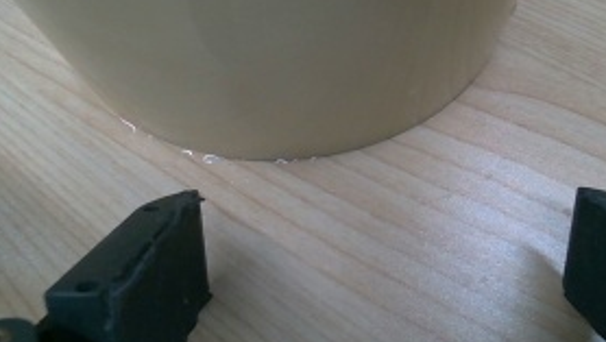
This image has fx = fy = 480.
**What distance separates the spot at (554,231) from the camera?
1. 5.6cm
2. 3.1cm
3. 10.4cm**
3

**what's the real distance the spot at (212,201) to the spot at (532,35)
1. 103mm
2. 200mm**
1

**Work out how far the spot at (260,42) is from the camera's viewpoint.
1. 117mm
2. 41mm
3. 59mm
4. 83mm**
4

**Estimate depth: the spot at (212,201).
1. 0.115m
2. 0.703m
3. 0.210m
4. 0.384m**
1

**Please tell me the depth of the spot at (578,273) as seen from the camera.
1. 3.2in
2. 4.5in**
1

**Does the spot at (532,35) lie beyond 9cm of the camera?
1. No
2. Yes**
2

